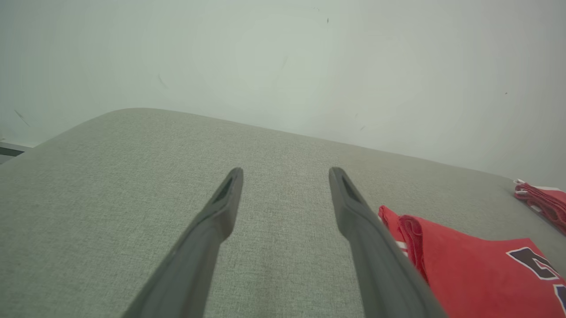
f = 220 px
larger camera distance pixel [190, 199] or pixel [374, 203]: pixel [374, 203]
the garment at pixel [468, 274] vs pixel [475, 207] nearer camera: the garment at pixel [468, 274]
